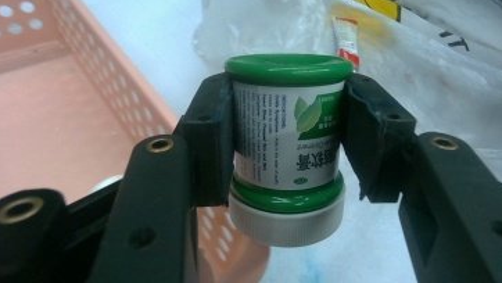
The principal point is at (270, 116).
Find the green-and-white label in the camera frame (x forward, y right, z up) and report its coordinates in meters.
(0.089, 0.005, 0.000)
